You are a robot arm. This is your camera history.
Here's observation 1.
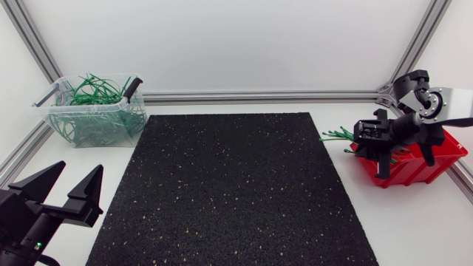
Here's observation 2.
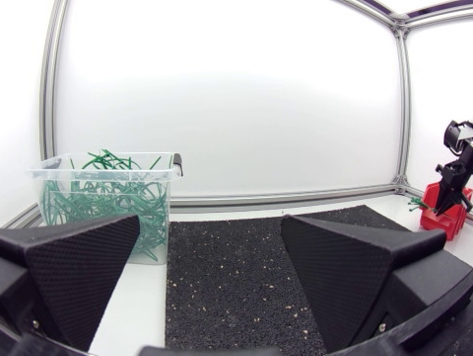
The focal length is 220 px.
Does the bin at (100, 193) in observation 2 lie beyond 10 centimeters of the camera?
yes

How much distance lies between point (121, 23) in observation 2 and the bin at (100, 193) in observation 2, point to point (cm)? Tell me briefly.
That's roughly 49.8 centimeters.

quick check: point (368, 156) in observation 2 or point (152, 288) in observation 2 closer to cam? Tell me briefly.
Closer: point (152, 288) in observation 2

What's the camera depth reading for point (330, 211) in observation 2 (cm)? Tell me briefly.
It's about 61.5 centimeters away.

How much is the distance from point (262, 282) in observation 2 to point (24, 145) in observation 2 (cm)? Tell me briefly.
I'd say 61.4 centimeters.

